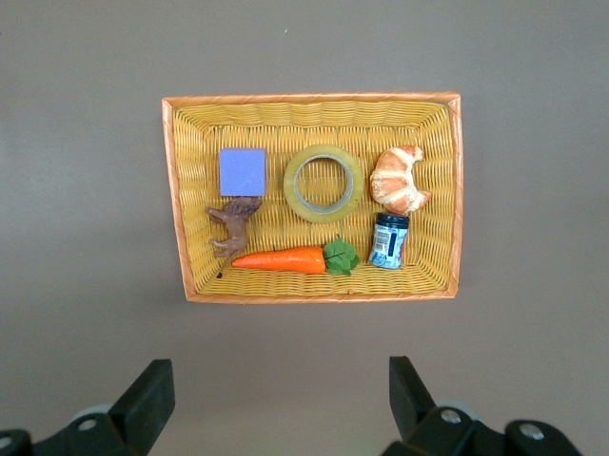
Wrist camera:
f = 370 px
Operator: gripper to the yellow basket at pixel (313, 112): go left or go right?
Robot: right
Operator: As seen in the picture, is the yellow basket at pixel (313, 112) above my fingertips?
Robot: yes
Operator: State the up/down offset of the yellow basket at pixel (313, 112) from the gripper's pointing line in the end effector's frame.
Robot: 17.9 cm up
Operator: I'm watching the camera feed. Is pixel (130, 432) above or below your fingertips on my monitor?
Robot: below
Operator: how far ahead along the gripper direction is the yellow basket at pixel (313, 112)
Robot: 36.0 cm
